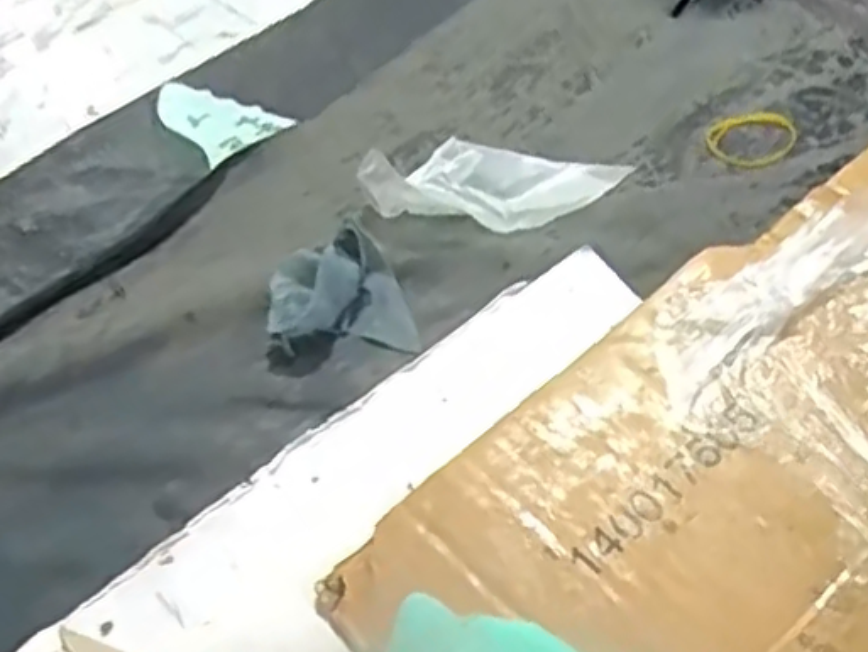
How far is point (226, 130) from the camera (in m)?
0.523
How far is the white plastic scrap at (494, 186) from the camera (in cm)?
47.3
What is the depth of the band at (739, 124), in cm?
48.7
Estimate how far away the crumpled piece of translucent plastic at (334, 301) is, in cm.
43.6
